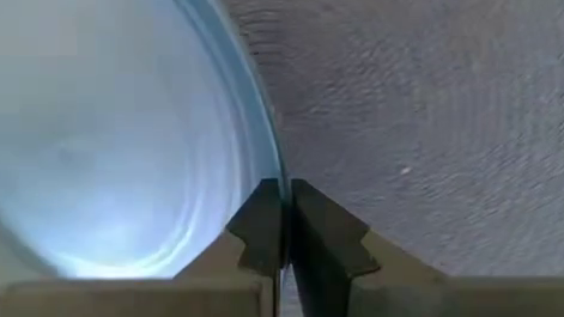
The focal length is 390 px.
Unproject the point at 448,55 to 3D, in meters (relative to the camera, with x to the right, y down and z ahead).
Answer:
(0.077, -0.048, 0.187)

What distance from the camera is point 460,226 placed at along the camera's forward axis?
199 mm

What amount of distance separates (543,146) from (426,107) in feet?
0.175

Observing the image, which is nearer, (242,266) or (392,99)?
(242,266)

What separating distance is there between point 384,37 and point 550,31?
70mm

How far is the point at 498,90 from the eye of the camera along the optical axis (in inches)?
7.34

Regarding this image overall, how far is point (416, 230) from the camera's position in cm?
20.3

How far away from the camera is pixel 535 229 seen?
195 mm

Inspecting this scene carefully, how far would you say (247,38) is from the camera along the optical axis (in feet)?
0.649

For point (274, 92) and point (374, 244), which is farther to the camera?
point (274, 92)

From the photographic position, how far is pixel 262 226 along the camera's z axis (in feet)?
0.251

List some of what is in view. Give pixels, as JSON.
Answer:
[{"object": "plate", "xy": [59, 101]}]

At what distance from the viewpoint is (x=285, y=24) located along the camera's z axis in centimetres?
19.4

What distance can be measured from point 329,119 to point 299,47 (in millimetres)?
39

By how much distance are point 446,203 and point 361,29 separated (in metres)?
0.094

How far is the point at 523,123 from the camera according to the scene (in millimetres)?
188

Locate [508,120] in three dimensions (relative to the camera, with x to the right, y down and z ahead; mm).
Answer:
(104, -18, 188)

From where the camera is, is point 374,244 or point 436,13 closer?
point 374,244
